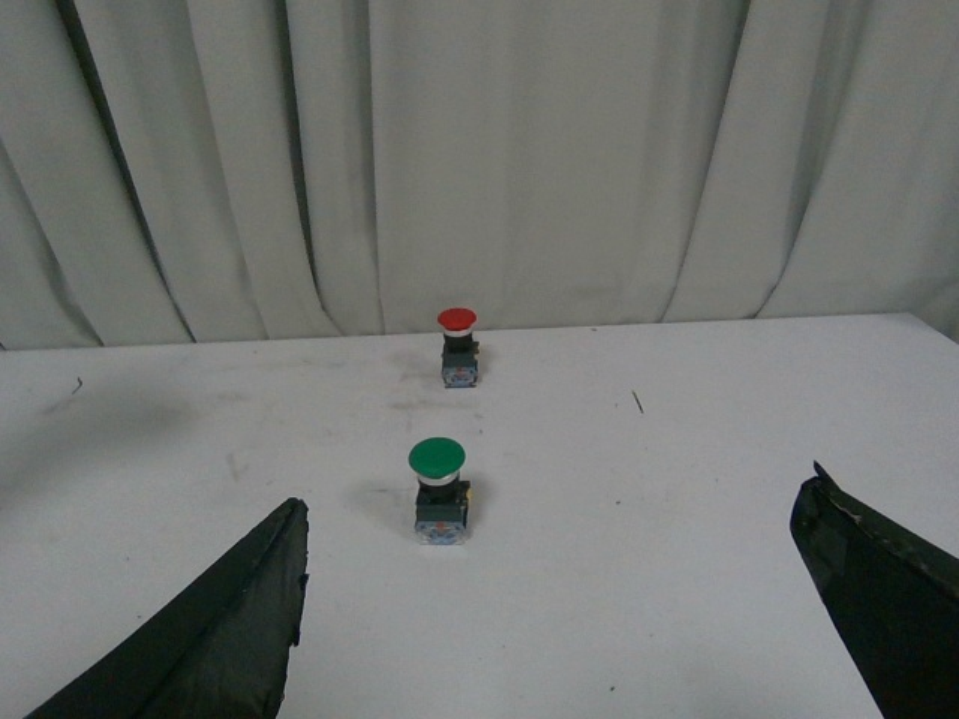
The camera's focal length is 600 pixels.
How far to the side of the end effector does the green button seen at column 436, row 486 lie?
38 millimeters to the left
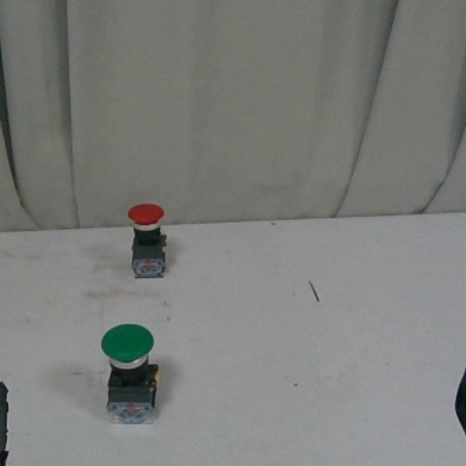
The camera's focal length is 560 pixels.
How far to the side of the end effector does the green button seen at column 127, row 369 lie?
38 millimeters to the left
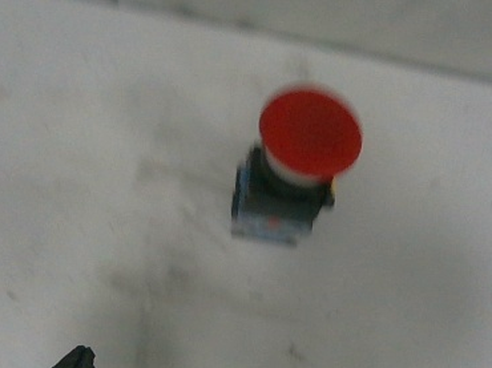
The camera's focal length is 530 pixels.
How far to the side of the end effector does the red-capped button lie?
13 millimeters to the right
